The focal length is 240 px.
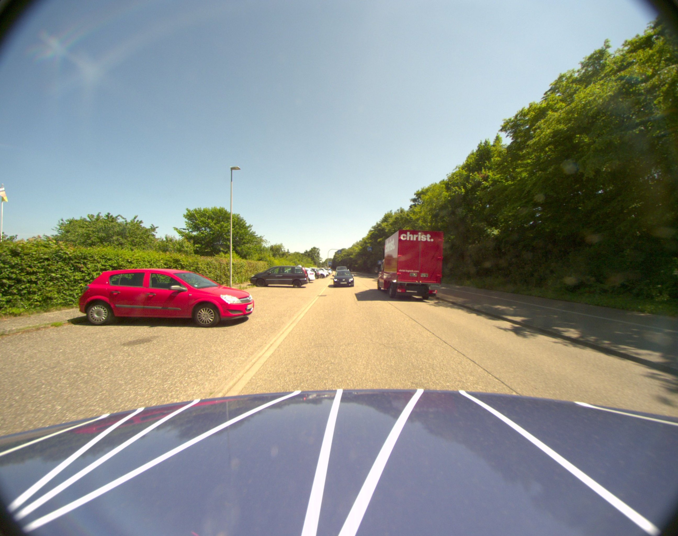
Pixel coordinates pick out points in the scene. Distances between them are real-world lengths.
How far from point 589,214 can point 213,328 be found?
13903mm

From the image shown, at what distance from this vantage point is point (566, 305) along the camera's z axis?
395 inches

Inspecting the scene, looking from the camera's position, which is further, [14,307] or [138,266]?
[138,266]

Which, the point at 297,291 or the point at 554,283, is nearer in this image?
the point at 554,283

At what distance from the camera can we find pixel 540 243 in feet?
45.7

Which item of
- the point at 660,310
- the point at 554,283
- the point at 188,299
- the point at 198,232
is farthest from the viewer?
the point at 198,232

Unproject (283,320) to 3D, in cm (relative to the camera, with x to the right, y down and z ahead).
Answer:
(-185, 164, 777)

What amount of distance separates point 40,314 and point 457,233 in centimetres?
2249

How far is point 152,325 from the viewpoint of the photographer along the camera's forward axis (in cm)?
681

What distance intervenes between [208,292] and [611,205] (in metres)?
15.2

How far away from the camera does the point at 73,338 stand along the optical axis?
215 inches

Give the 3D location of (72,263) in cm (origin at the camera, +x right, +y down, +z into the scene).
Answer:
(-846, -22, 752)

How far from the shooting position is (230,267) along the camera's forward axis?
17989 mm

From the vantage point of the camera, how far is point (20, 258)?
633 cm

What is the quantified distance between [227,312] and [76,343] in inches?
119

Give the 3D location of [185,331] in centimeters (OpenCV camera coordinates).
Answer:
(-407, 158, 625)

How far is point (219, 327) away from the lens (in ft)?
19.9

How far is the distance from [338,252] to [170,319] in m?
49.7

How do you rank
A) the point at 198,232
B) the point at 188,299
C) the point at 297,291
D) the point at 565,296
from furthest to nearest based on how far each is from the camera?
the point at 198,232 > the point at 297,291 > the point at 565,296 > the point at 188,299

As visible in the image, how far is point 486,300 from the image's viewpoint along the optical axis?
1245 cm

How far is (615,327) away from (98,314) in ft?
45.6

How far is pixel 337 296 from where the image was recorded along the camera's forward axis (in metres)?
14.4

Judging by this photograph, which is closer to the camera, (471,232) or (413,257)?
(413,257)
